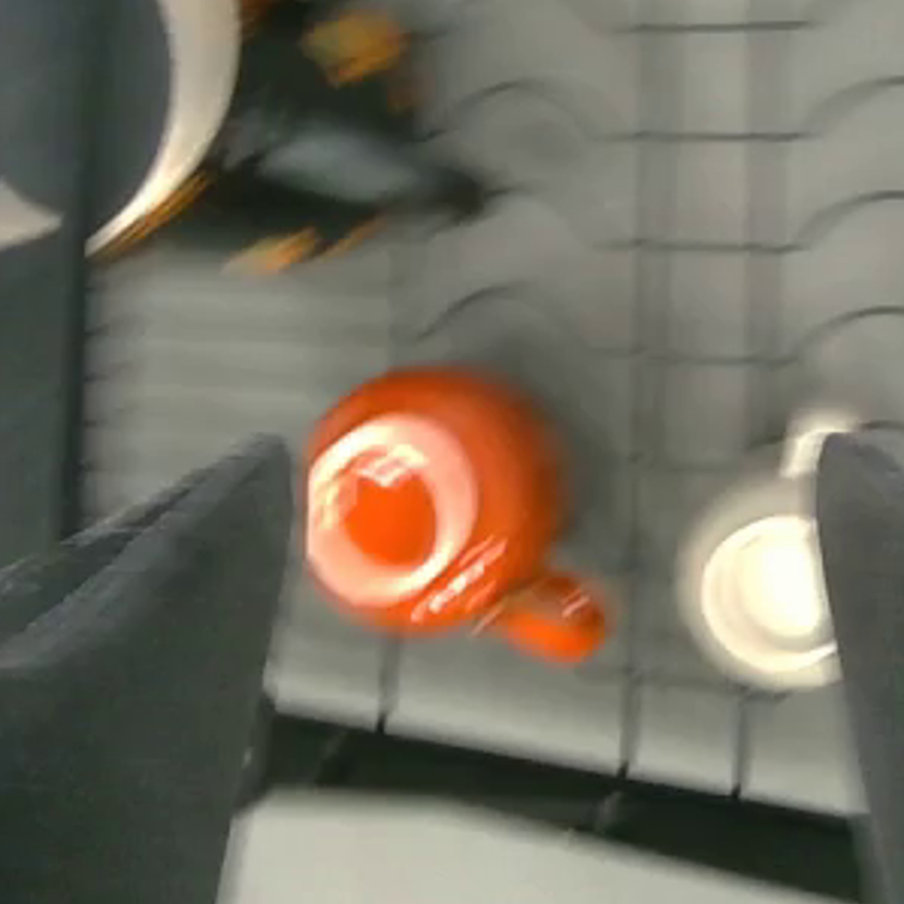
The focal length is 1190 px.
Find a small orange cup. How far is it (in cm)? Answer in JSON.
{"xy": [412, 500], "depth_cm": 34.7}
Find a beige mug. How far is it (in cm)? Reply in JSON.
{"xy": [763, 591], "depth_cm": 31.7}
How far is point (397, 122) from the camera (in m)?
0.397
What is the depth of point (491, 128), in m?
0.411
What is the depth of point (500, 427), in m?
0.356
